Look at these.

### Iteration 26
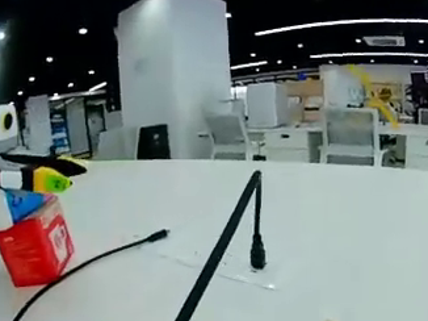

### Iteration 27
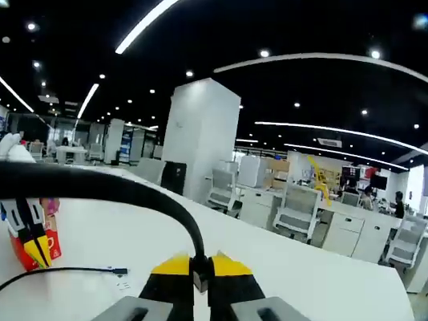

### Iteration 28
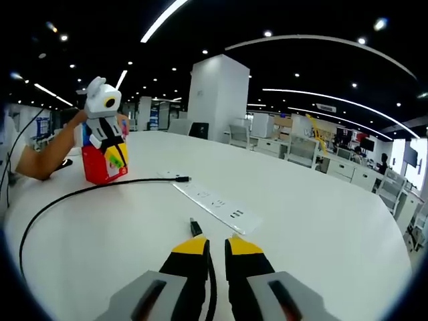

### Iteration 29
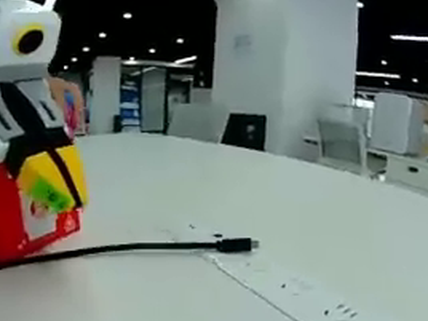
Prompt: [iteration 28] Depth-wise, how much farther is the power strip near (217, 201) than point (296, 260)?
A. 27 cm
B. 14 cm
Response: B.

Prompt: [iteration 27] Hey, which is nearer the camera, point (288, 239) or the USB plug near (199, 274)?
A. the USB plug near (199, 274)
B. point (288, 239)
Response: A.

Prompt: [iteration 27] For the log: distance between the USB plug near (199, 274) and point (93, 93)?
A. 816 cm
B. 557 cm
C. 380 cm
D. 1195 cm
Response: B.

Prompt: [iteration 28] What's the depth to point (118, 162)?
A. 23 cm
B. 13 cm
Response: A.

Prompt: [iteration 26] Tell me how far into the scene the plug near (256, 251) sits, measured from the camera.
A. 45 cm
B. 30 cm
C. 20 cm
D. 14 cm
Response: B.

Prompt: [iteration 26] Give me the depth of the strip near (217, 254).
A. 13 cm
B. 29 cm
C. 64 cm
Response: A.

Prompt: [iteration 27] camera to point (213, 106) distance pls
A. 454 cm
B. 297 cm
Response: B.

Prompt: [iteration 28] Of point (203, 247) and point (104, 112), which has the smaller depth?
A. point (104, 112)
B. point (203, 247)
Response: B.

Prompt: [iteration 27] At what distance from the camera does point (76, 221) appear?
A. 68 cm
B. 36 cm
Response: B.

